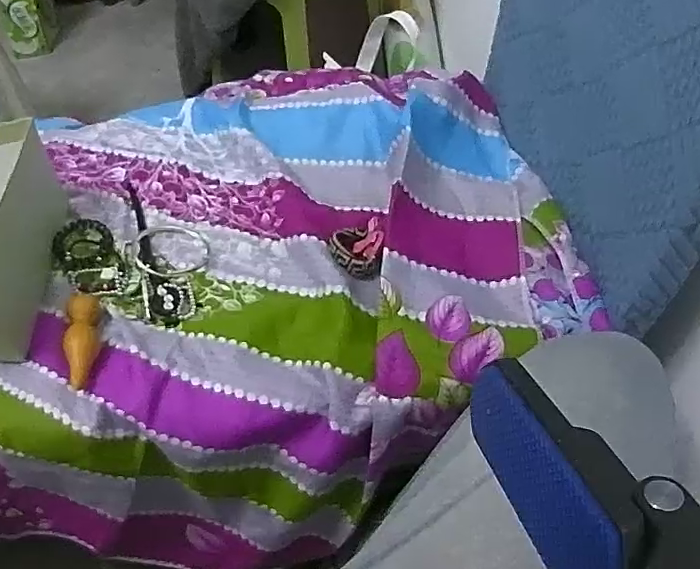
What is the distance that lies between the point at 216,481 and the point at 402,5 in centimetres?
85.4

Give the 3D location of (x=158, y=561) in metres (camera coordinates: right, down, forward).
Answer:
(-0.168, 0.275, 0.534)

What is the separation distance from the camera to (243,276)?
0.500 meters

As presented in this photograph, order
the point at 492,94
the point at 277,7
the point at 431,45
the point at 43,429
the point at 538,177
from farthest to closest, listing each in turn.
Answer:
the point at 431,45 → the point at 277,7 → the point at 492,94 → the point at 538,177 → the point at 43,429

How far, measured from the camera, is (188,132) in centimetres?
60.1

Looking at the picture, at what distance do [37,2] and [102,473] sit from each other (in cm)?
148.9

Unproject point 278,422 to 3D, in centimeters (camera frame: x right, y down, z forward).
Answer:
(-4.8, 9.9, 43.0)

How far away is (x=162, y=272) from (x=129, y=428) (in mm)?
138

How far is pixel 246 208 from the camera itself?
54.7 cm

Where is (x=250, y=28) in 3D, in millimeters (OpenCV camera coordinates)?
(-166, -452, 1010)

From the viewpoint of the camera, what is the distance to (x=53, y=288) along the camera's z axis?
0.472 m

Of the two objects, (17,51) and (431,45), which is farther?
(17,51)

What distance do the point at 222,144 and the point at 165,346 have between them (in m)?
0.237

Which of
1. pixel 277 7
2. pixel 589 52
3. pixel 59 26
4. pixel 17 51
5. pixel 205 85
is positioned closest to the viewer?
pixel 589 52

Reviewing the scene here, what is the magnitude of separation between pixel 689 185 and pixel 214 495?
1.367 feet

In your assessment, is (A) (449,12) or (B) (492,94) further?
(A) (449,12)

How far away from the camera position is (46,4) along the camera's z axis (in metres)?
1.468

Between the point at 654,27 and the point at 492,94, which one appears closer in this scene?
the point at 654,27

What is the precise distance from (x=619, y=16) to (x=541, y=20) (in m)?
0.121

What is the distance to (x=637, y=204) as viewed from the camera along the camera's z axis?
404 millimetres

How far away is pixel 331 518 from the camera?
51.0 centimetres

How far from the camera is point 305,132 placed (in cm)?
59.2

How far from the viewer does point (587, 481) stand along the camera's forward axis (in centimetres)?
8.2
